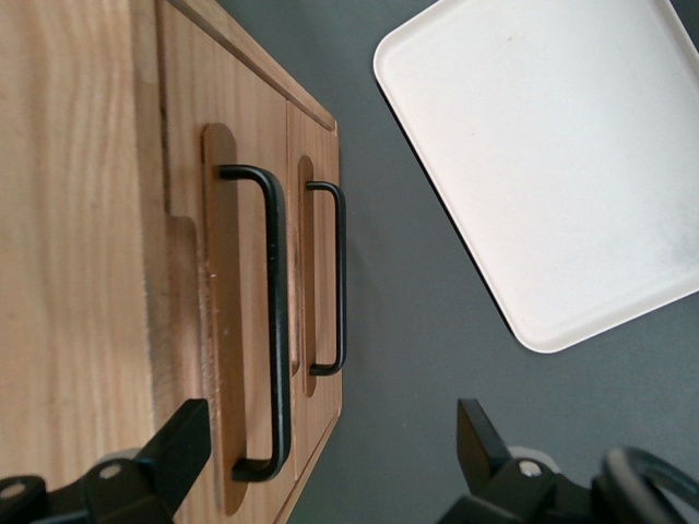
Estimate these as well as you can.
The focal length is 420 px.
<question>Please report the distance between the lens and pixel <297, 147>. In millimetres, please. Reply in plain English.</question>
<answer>Pixel <297, 147> lies at roughly 335 mm from the camera.</answer>
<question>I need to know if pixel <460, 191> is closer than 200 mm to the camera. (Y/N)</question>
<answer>N</answer>
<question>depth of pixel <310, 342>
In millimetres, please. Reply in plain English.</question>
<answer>Pixel <310, 342> has a depth from the camera of 367 mm.</answer>
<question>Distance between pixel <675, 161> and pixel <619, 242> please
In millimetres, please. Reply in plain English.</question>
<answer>Measured in 3D, the distance from pixel <675, 161> to pixel <619, 242> is 92 mm.</answer>
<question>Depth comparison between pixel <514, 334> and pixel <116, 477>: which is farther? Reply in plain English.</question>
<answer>Between pixel <514, 334> and pixel <116, 477>, the one lying at greater depth is pixel <514, 334>.</answer>
